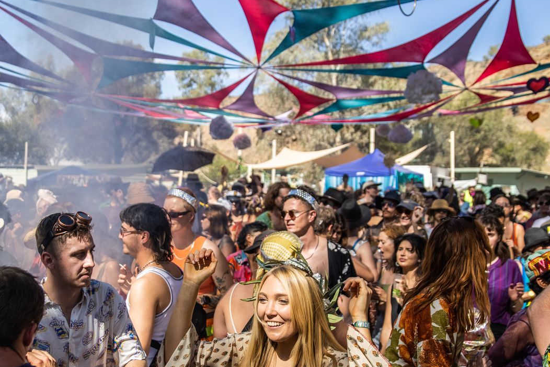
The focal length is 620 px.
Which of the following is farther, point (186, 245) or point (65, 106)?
point (65, 106)

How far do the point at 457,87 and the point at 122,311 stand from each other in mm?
7871

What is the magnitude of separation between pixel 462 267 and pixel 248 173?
80.5 feet

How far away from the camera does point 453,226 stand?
11.0 feet

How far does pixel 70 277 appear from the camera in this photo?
2.51 metres

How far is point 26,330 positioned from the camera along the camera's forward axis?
1766mm

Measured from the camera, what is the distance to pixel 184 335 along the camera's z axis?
2565 mm

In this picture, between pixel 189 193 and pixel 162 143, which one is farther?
pixel 162 143

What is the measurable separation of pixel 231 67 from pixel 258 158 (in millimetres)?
53236

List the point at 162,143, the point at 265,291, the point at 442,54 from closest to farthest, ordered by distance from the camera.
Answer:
the point at 265,291 < the point at 442,54 < the point at 162,143

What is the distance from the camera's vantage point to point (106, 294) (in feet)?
8.85

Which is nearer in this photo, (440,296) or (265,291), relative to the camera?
(265,291)

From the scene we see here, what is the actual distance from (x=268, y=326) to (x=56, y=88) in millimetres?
7247

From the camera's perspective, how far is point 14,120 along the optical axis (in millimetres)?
39449

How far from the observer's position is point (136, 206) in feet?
11.1

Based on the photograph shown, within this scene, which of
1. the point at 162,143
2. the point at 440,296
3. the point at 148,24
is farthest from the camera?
the point at 162,143

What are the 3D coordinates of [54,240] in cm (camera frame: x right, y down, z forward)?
(-92, 24, 254)

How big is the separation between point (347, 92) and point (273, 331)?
9.37 meters

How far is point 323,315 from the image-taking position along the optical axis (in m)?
2.44

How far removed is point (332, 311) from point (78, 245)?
1.24m

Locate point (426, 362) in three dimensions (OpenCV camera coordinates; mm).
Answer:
(775, 913, 3141)

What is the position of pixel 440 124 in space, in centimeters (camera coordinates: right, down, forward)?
(1271, -446, 4806)

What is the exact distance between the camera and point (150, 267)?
10.5ft
